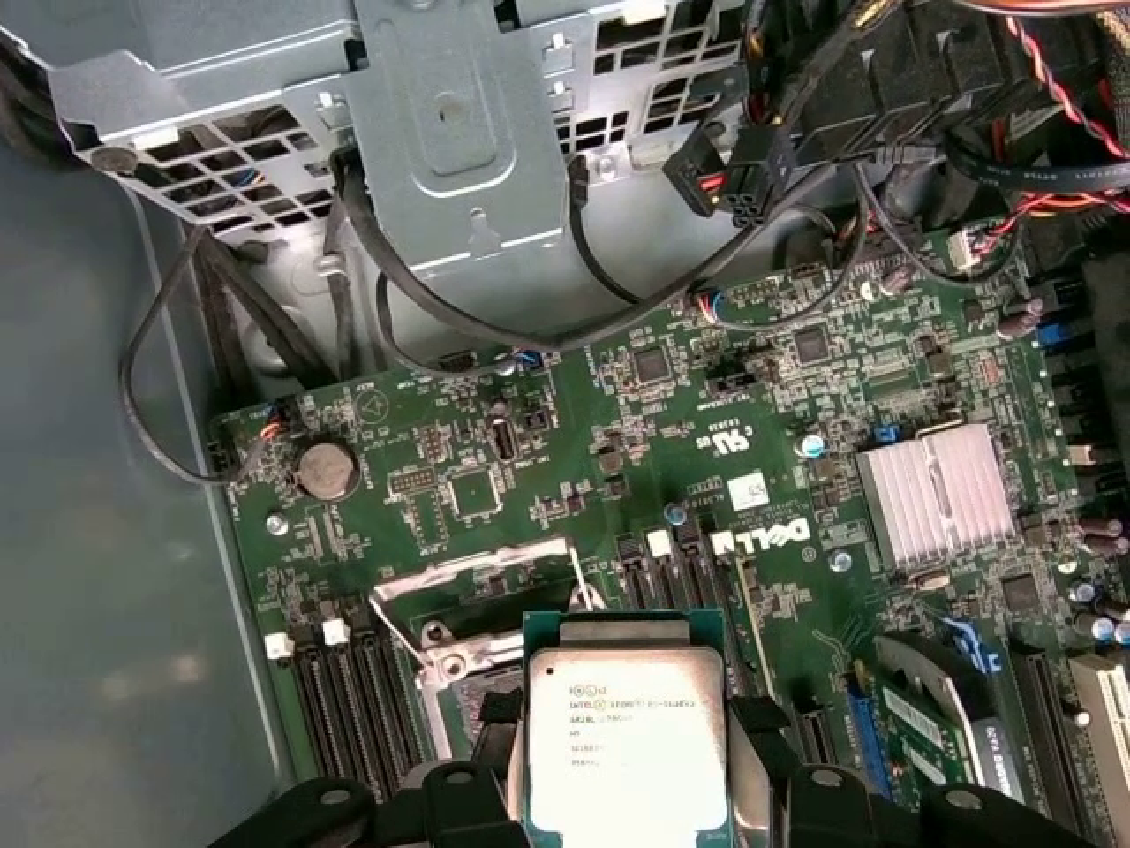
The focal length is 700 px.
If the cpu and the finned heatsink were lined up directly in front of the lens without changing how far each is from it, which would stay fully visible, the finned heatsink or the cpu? the cpu
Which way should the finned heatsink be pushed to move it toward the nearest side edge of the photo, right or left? right
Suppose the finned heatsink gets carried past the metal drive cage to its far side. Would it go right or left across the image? left
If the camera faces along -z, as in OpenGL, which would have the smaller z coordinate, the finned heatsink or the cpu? the finned heatsink
